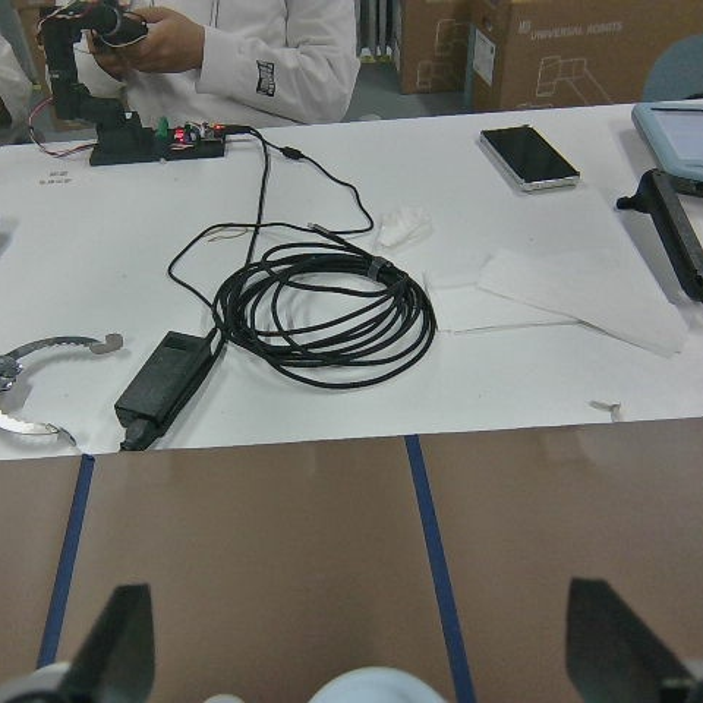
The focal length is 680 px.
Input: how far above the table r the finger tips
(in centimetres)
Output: Approximately 31.6cm
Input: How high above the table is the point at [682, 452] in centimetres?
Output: Approximately 7.9cm
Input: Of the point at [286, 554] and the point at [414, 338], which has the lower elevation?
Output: The point at [414, 338]
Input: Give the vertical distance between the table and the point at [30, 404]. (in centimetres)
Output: Approximately 0.0cm
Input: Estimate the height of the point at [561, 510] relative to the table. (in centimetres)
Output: Approximately 7.7cm
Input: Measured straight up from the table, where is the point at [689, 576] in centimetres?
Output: Approximately 7.7cm
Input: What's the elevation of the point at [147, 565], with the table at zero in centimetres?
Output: Approximately 7.6cm
